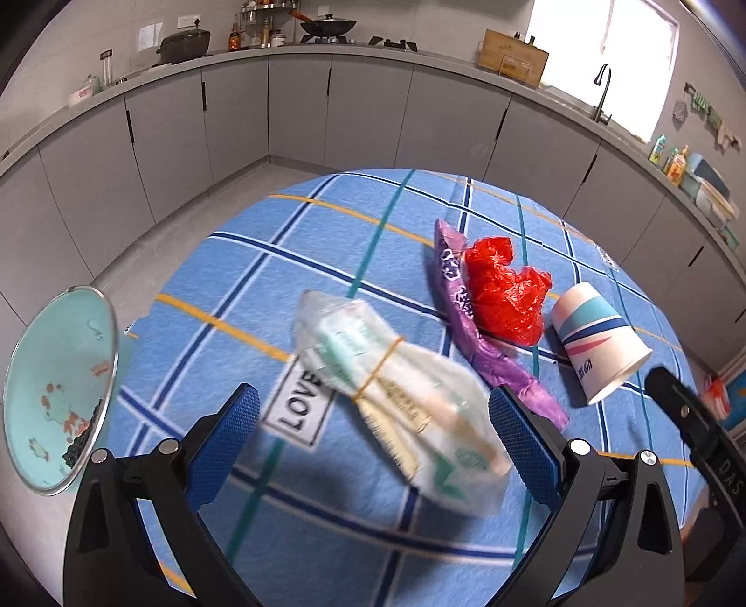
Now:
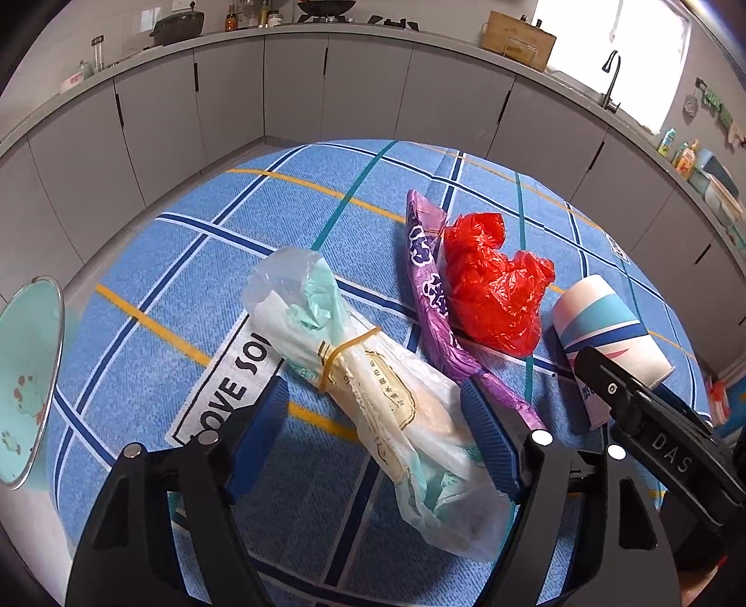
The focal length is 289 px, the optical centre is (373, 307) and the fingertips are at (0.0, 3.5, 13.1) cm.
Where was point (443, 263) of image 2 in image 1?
[466, 277]
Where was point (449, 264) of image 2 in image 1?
[471, 278]
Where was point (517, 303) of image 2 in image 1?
[525, 305]
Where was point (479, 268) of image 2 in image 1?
[495, 281]
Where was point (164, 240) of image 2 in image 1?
[226, 256]
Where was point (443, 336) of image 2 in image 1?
[472, 332]
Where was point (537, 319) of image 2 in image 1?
[540, 317]
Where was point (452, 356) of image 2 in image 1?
[479, 346]
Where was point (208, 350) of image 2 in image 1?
[287, 348]
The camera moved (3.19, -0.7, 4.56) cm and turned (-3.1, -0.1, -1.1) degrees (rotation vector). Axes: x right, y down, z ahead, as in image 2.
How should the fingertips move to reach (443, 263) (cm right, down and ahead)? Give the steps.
Match in image 1: (466, 277)
Lens distortion: too large to triangulate
Estimated depth: about 16.9 cm
Right of the camera = (x - centre x) * depth / focal length = (443 - 373) * 16.9 / 289 = 4.1 cm
Down from the camera = (y - centre y) * depth / focal length = (263 - 307) * 16.9 / 289 = -2.6 cm
From the fingertips = (right, down, depth) - fingertips = (4.1, -2.6, 16.9) - (0.0, 3.5, 13.1) = (4.1, -6.1, 3.8) cm
Between the fingers? no
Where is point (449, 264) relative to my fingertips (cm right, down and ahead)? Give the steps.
Match in image 1: (471, 278)
Lens distortion: too large to triangulate
Estimated depth: about 16.7 cm
Right of the camera: about 4.5 cm
Down from the camera: about -2.6 cm
From the fingertips = (right, down, depth) - fingertips = (4.5, -2.6, 16.7) - (0.0, 3.5, 13.1) = (4.5, -6.1, 3.6) cm
Between the fingers? no
